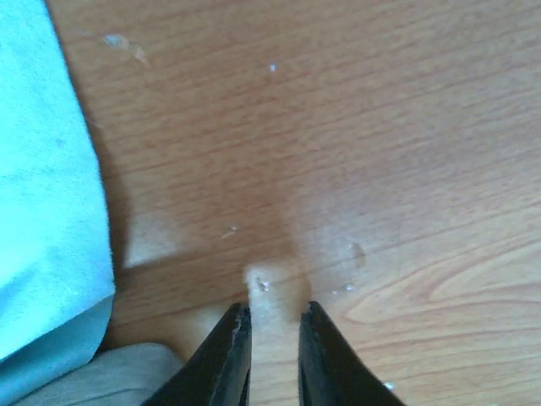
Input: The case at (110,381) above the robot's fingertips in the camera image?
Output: no
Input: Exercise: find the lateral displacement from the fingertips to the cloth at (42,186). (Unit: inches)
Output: 2.0 in to the left
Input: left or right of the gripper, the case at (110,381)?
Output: left
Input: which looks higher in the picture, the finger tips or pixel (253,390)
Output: the finger tips
